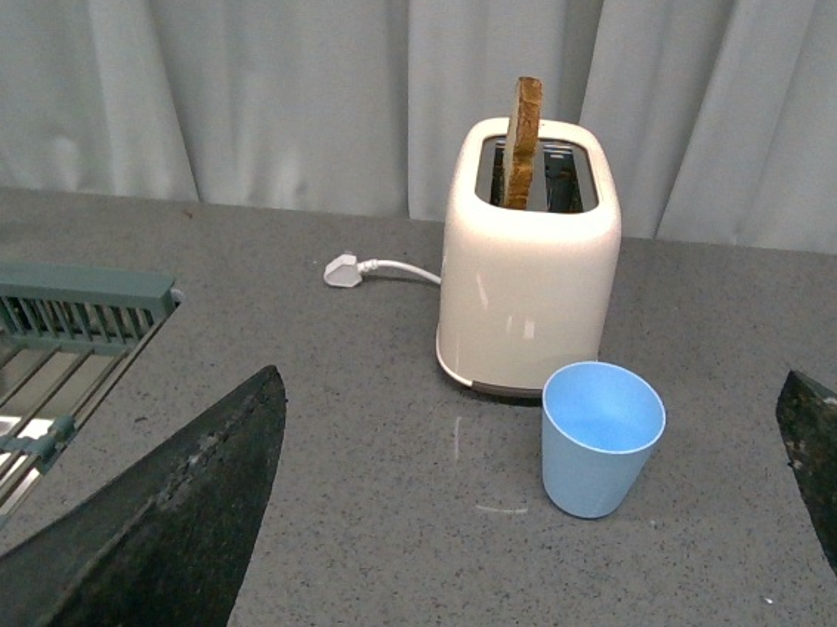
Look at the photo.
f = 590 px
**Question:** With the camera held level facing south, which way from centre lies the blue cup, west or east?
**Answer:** west

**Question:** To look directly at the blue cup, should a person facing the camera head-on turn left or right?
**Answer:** left

